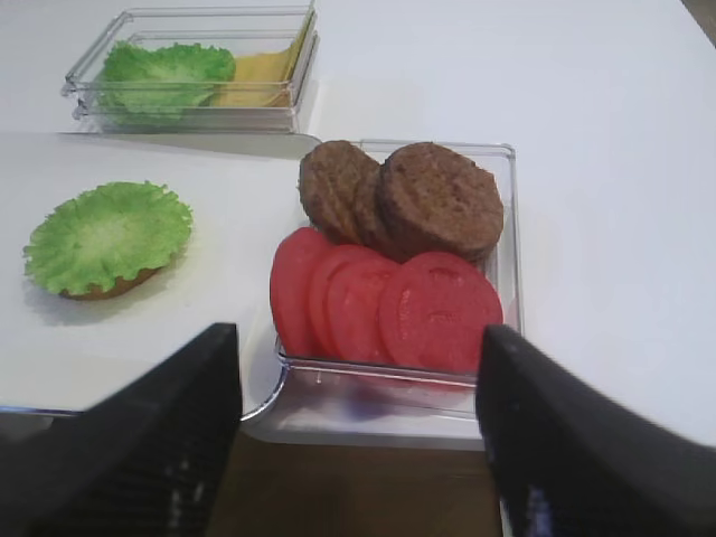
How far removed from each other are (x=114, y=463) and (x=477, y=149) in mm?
361

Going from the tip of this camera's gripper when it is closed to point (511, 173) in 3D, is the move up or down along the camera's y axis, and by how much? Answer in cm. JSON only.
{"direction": "up", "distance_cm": 8.0}

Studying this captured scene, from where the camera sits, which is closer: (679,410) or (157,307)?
(679,410)

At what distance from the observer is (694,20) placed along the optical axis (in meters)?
0.587

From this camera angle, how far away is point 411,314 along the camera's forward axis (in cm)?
31.4

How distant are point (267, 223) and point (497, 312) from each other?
0.613ft

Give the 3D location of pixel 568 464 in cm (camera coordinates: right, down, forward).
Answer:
(2.8, 2.9, 7.5)

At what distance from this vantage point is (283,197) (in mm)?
437

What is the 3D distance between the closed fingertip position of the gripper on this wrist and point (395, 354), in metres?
0.181

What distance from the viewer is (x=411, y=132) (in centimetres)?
48.6

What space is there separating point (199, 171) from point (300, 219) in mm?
105

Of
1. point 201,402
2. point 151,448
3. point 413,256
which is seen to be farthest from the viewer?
point 413,256

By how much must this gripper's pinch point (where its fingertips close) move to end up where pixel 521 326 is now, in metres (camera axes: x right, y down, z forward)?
(0.091, 0.017, 0.185)

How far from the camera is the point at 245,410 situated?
1.042 feet

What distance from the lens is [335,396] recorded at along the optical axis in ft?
1.052

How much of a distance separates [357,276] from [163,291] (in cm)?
14.8

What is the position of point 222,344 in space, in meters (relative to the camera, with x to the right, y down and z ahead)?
(-0.027, 0.018, 0.106)

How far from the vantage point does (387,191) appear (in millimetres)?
337

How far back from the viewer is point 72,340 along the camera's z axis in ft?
1.176

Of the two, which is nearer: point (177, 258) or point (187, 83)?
point (177, 258)

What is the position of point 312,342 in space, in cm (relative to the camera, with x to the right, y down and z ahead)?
(-2.7, 5.1, 30.3)

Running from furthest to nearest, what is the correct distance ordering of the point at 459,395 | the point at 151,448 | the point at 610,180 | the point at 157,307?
the point at 610,180 > the point at 157,307 > the point at 459,395 > the point at 151,448

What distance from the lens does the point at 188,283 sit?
38.5 centimetres

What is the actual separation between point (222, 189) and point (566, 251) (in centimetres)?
26.9

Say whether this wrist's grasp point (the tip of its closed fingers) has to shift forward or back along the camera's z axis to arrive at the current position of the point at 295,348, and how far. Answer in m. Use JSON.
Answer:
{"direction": "forward", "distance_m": 0.171}

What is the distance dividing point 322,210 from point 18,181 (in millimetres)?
287

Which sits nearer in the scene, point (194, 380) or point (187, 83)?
point (194, 380)
